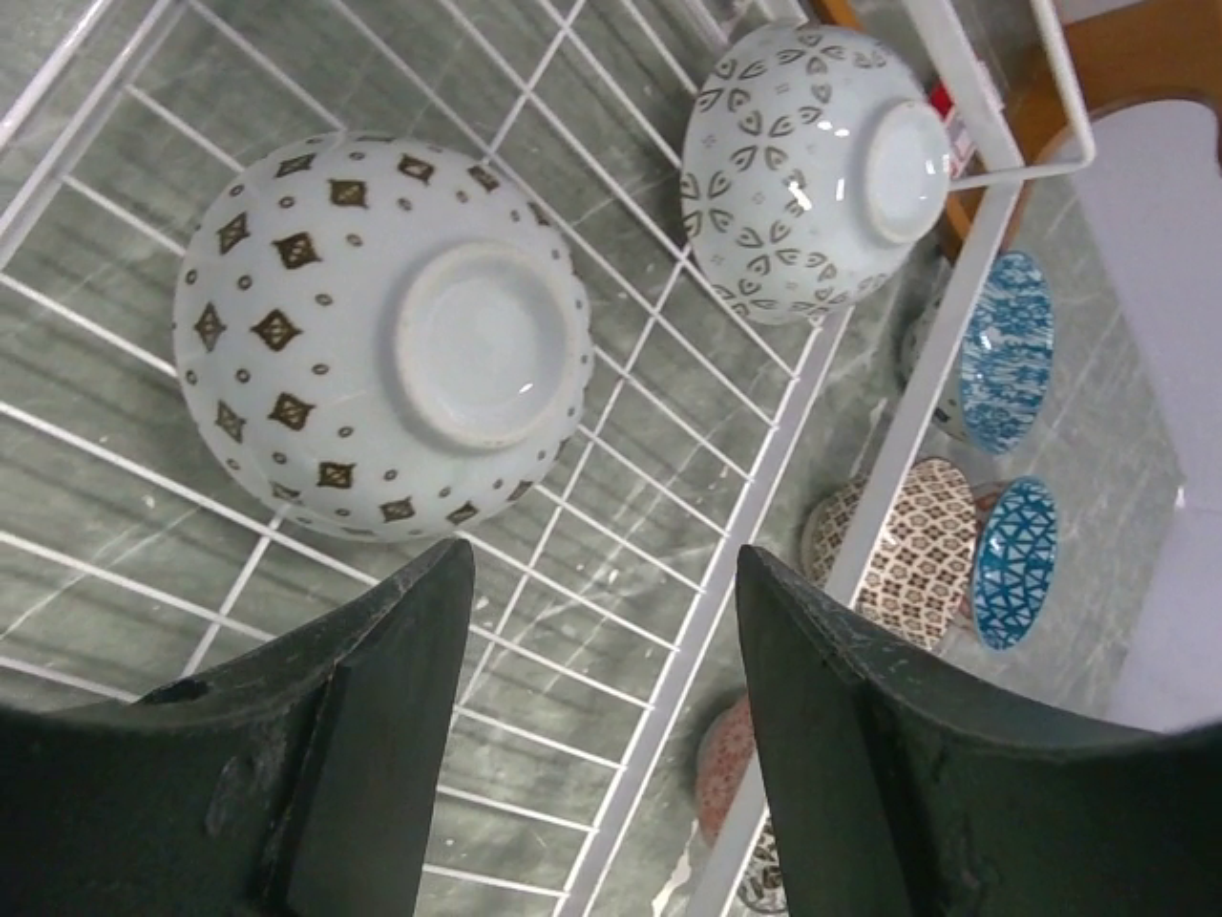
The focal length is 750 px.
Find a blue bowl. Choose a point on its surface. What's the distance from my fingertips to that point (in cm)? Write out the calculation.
Where the fingertips would meet: at (615, 558), depth: about 14.9 cm
Blue bowl: at (1016, 553), depth: about 52.6 cm
Forward = object depth - fingertip depth = 52.6 - 14.9 = 37.7 cm
Right of the fingertips: about 28.8 cm
Down from the fingertips: about 4.5 cm
Total distance = sqrt(forward^2 + right^2 + down^2) = sqrt(37.7^2 + 28.8^2 + 4.5^2) = 47.7 cm
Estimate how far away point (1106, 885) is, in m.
0.033
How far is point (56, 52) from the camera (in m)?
0.194
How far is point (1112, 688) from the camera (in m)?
0.810
